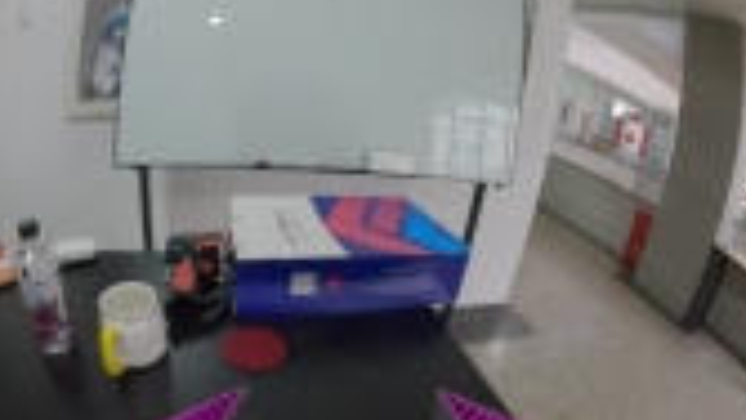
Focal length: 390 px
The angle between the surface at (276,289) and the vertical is 8°.
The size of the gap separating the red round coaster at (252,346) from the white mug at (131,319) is 7.7cm.
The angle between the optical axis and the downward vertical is 72°.
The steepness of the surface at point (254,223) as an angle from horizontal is 4°.
